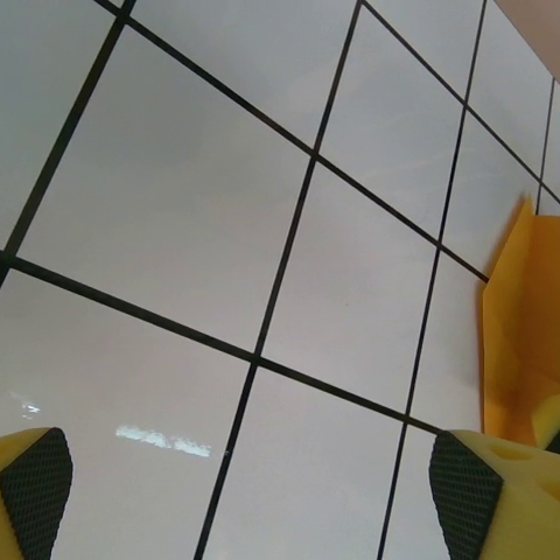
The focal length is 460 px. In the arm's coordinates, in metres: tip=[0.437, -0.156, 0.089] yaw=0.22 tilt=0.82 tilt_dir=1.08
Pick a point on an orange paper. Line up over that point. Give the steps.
Orange paper: pixel (551, 298)
Where the gripper would land: (117, 406)
Offset right in the image ≈ 0.280 m
Offset up in the image ≈ 0.050 m
Image right, in the arm's axes = (cos(yaw), sin(yaw)) = (cos(0.22), sin(0.22)) = (0.976, 0.218)
Image up, in the arm's axes = (-sin(yaw), cos(yaw)) = (-0.218, 0.976)
Move = offset right × image right + offset up × image up = 0.280 × (0.976, 0.218) + 0.050 × (-0.218, 0.976) = (0.262, 0.110) m
Goal = tip + move = (0.437, -0.156) + (0.262, 0.110) = (0.699, -0.046) m
Length of the move = √(0.262² + 0.110²) = 0.284 m
Lined up before moving (within 0.02 m)? 0.284 ≥ 0.02, so no
